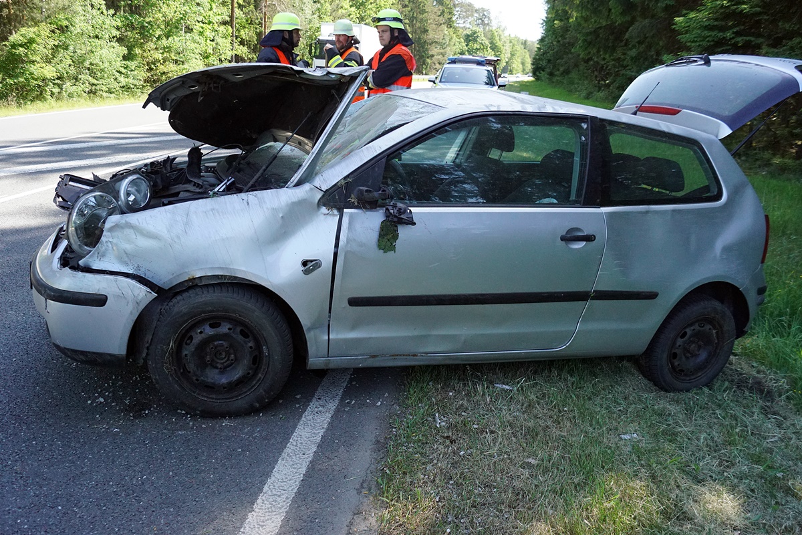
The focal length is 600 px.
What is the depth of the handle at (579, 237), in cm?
278.1
